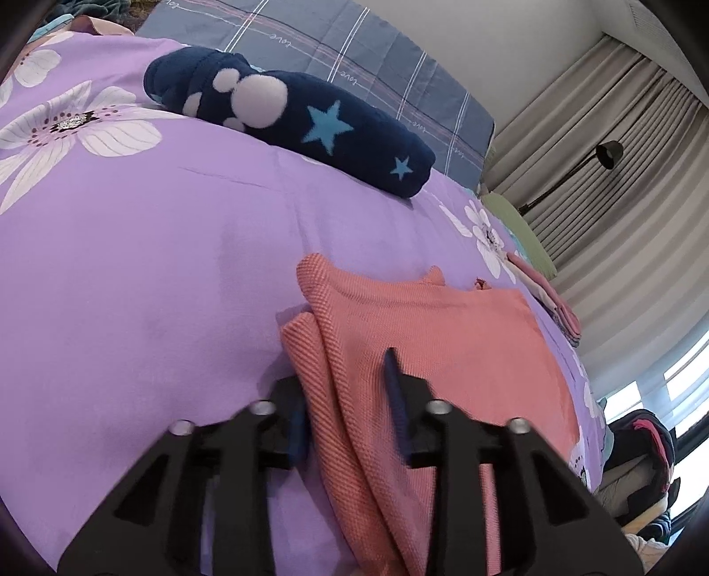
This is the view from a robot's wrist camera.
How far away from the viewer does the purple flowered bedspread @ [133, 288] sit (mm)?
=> 85mm
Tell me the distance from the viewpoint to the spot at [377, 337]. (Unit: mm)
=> 139mm
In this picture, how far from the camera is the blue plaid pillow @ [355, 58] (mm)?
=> 644mm
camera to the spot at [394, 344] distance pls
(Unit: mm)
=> 144mm
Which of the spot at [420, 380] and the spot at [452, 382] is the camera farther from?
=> The spot at [452, 382]
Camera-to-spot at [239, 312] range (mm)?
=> 111mm
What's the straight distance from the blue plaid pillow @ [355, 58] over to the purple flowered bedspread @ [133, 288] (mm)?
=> 930mm
